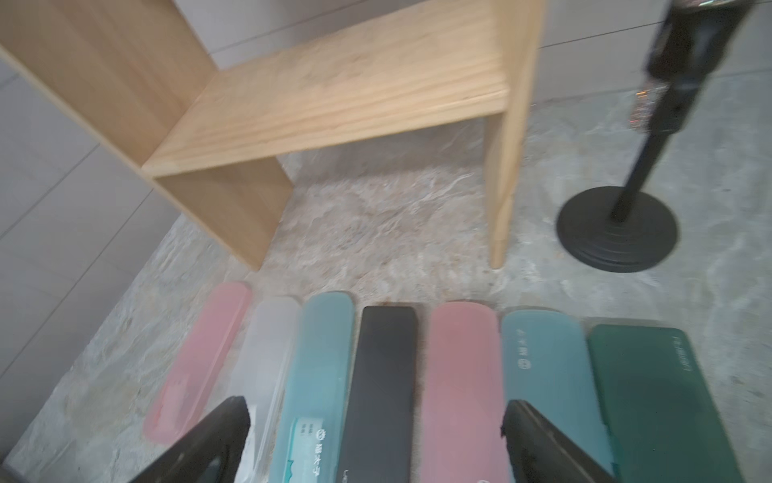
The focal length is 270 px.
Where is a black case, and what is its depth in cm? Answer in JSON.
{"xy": [376, 445], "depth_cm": 27.4}
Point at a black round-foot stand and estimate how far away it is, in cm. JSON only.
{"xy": [631, 245], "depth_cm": 29.9}
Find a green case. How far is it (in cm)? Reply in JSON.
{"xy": [660, 415], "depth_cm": 22.0}
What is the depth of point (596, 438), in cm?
23.0
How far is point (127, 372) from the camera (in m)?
0.46
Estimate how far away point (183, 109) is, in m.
0.35
